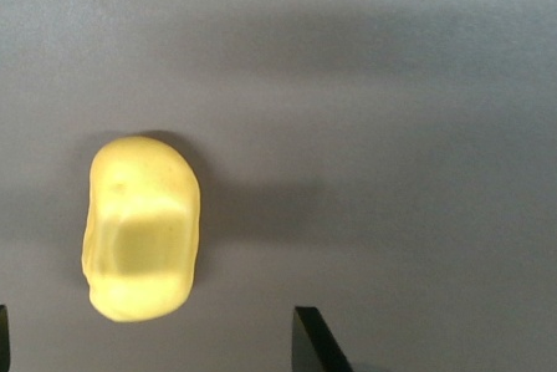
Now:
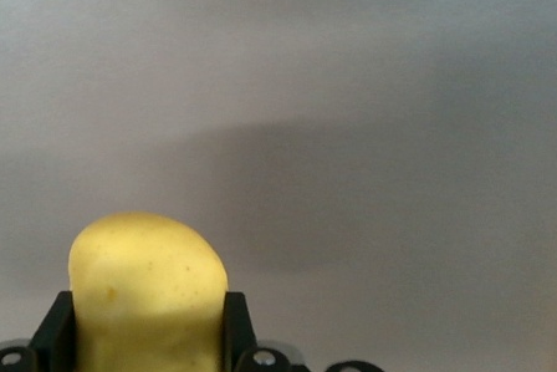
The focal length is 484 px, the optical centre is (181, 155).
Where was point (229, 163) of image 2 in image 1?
[379, 174]
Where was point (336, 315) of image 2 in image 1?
[465, 357]
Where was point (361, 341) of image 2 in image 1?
out of view
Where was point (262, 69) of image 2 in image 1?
[435, 75]
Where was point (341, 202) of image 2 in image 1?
[493, 230]
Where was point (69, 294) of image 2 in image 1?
on the gripper
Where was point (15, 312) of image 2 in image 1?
hidden
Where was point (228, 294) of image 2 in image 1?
on the gripper
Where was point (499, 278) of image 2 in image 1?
out of view
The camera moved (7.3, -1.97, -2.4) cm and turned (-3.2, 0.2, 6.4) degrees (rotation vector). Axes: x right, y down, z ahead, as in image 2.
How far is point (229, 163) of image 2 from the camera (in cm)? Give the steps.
Match in image 1: (379, 174)
Lens distortion: small
Corrected for the turn = (379, 174) rotated by (3.2, -0.2, -6.4) degrees = (377, 125)
Shift in x = 377 - 229 = 148 px
Pixels from centre = 377 - 181 = 196 px
Depth = (focal length * move right - pixels from centre * move ahead) / shift = (484 * 7.3 - 196 * (-2.4)) / 148 = (3533.2 - (-470.4)) / 148 = 4003.6 / 148 = 27.1 cm
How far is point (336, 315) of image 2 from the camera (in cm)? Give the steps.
Match in image 1: (465, 357)
Lens distortion: small
Corrected for the turn = (465, 357) rotated by (3.2, -0.2, -6.4) degrees = (476, 294)
Shift in x = 476 - 336 = 140 px
Pixels from centre = 476 - 181 = 295 px
Depth = (focal length * move right - pixels from centre * move ahead) / shift = (484 * 7.3 - 295 * (-2.4)) / 140 = (3533.2 - (-708)) / 140 = 4241.2 / 140 = 30.3 cm
